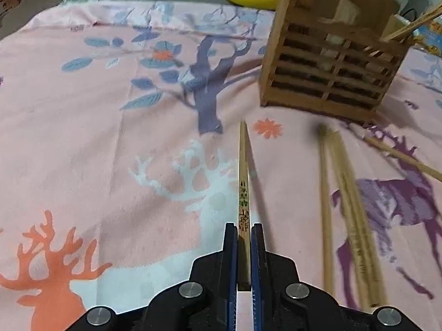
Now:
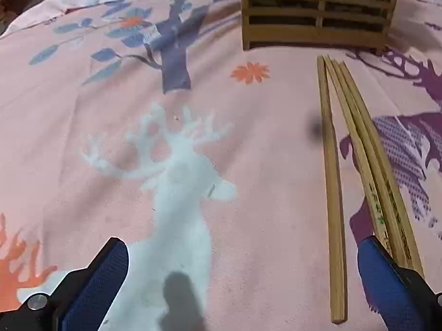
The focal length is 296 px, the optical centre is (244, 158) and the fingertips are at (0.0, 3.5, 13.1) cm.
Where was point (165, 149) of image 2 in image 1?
[204, 181]
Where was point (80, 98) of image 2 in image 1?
[124, 120]
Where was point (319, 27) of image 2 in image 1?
[324, 99]
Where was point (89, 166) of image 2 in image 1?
[139, 183]
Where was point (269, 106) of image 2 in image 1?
[282, 158]
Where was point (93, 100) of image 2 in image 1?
[136, 125]
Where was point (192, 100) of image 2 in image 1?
[224, 144]
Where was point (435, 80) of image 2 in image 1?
[405, 153]
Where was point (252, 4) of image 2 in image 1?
[278, 72]
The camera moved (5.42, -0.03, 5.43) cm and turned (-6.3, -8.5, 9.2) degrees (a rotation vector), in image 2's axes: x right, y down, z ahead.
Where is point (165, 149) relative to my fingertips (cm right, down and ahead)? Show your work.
Match in image 1: (204, 181)
Lens distortion: small
Corrected for the turn = (204, 181) rotated by (6.3, 8.5, -9.2) degrees = (250, 151)
Disparity in x = 250 − 165 = 85 px
Pixels from centre = 250 − 244 = 6 px
Depth = (focal length × move right − pixels from centre × move ahead) ÷ disparity = (296 × 5.42 − 6 × 5.43) ÷ 85 = (1604.32 − 32.58) ÷ 85 = 1571.74 ÷ 85 = 18.5 cm
Right of the camera = (x − centre x) × depth ÷ focal length = (165 − 244) × 18.5 ÷ 296 = -4.9 cm
Down from the camera = (y − centre y) × depth ÷ focal length = (149 − 158) × 18.5 ÷ 296 = -0.6 cm
From the fingertips = (right, down, depth) − fingertips = (-4.9, -0.6, 18.5) − (0.0, 3.5, 13.1) = (-4.9, -4.1, 5.4) cm
Between the fingers? no
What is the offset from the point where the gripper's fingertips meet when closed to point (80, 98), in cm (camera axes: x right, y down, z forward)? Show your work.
Match in image 1: (124, 120)
Lens distortion: too large to triangulate
Estimated depth ≈ 21.2 cm
Right of the camera ≈ -13.3 cm
Down from the camera ≈ -4.9 cm
From the fingertips = (right, down, depth) − fingertips = (-13.3, -4.9, 21.2) − (0.0, 3.5, 13.1) = (-13.3, -8.4, 8.1) cm
Between the fingers? no
